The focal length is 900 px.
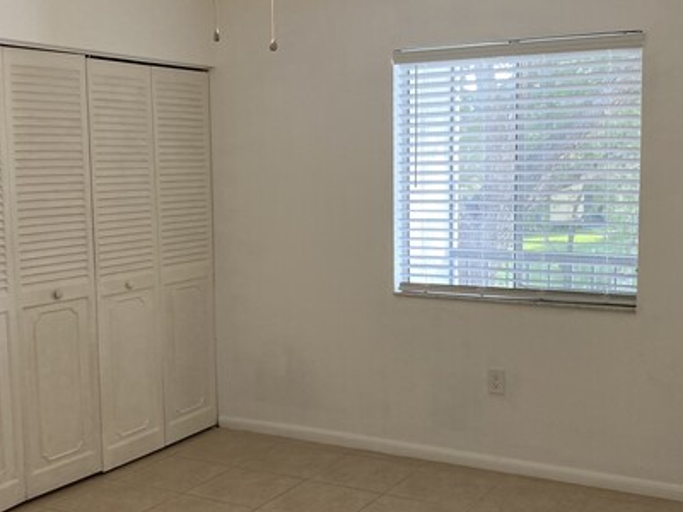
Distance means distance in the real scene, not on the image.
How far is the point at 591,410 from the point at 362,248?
1277 mm

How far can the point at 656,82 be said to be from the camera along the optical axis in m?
3.56

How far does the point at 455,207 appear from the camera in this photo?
160 inches

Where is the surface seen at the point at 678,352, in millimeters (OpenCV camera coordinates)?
(1362, 390, 3611)

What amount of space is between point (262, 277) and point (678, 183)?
2053 millimetres

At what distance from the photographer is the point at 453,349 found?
13.4ft

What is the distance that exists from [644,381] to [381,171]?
1.49 metres

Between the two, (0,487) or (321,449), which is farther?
(321,449)

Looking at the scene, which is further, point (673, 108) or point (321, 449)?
point (321, 449)

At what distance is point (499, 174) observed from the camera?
3.94 meters

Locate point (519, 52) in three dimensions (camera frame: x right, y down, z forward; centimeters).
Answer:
(75, -86, 381)

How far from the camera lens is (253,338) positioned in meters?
4.63

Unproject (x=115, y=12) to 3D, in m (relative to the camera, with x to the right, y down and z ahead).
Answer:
(-0.99, -1.06, 3.96)

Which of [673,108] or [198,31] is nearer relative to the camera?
[673,108]

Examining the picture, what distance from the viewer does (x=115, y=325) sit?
4111 millimetres

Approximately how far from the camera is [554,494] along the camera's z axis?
375 cm

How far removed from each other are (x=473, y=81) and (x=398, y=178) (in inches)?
22.1

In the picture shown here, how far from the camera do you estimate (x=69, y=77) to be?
150 inches

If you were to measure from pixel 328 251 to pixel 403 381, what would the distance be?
72 centimetres

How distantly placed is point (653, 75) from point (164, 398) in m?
2.67

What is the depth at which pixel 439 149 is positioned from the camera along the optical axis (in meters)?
4.07
